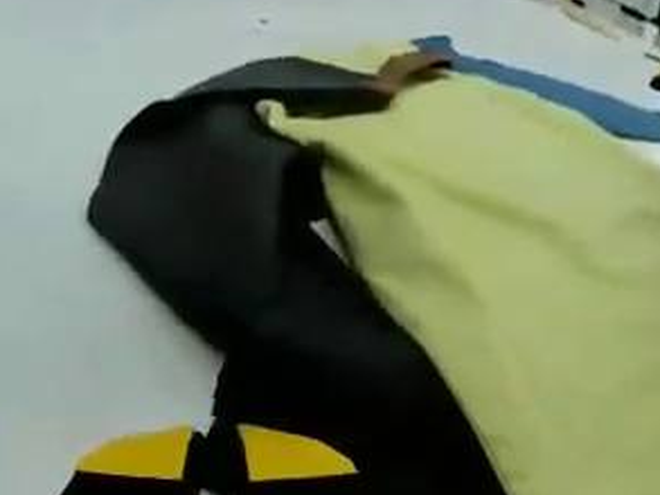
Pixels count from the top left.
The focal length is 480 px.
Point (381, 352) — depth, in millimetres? 141 millimetres
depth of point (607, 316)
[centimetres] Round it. 19 centimetres
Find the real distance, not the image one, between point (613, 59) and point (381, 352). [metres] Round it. 0.93 metres
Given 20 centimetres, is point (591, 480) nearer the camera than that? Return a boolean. True
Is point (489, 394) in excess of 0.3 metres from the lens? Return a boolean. False
